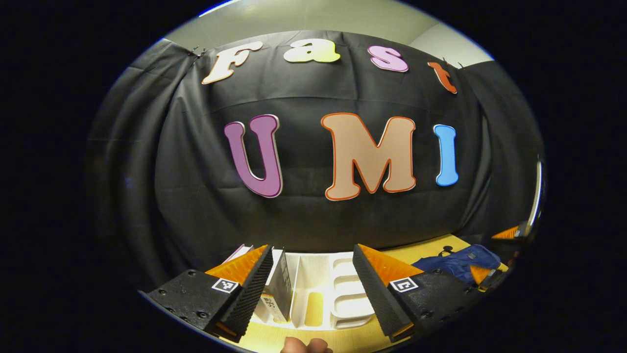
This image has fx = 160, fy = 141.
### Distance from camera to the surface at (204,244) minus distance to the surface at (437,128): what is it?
2.9 inches.

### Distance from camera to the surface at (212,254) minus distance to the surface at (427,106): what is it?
4.1 inches.

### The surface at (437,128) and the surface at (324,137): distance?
19.1 inches.

